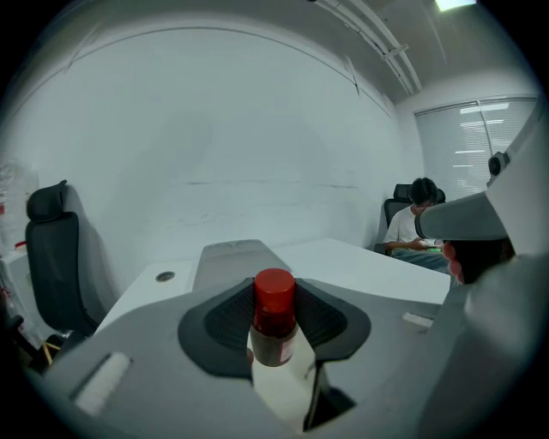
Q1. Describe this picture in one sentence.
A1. A wide-angle view from a gripper shows a red-topped cylindrical object between its dark jaws, with a white table, a white wall, office chairs and a seated person in the background.

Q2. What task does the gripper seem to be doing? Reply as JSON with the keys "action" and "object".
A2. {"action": "grasping or holding", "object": "small cylindrical item with a red top"}

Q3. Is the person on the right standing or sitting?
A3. The person is sitting.

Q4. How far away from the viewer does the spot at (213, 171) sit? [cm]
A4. 47.4cm

